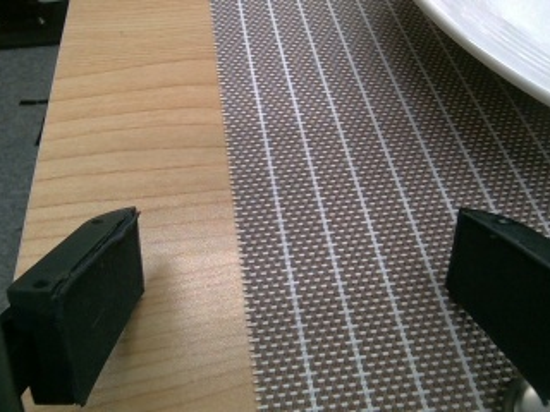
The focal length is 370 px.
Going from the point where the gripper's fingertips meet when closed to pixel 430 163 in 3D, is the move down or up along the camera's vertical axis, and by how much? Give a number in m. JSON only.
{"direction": "up", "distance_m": 0.021}

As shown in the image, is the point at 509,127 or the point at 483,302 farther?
the point at 509,127

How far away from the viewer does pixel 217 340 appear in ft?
0.311

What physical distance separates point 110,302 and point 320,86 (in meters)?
0.103

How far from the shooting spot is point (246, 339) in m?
0.095

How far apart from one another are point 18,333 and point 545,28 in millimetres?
190

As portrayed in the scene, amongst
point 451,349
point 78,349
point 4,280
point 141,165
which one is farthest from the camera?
point 4,280

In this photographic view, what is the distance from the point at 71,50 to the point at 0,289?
0.828 metres

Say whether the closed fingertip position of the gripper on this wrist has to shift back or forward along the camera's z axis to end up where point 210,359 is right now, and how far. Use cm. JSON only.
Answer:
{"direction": "back", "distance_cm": 2.1}

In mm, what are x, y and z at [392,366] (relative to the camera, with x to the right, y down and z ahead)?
(29, 40, 92)

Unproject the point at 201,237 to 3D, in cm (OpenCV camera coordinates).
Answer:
(-2.2, 0.9, 10.9)

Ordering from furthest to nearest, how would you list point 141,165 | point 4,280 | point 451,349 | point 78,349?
point 4,280
point 141,165
point 451,349
point 78,349

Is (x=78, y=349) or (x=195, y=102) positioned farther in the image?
(x=195, y=102)

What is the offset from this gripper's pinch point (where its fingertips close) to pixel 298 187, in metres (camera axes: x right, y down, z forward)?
(0.001, -0.013, 0.003)

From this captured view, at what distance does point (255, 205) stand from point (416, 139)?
5.9cm

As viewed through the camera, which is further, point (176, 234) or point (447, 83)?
point (447, 83)

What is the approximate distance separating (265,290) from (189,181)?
4.3 cm

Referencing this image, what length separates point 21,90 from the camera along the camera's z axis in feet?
3.456

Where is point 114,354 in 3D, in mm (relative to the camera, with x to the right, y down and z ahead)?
(-41, 38, 93)

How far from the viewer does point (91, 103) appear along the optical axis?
5.27 inches

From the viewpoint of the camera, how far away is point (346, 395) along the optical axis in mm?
89

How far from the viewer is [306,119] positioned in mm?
131

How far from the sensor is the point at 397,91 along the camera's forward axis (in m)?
0.137

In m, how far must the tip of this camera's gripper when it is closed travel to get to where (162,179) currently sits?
0.045

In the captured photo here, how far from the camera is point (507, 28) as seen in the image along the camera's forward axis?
111mm

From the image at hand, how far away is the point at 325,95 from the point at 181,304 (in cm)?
8.8

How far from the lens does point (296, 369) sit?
3.61 inches
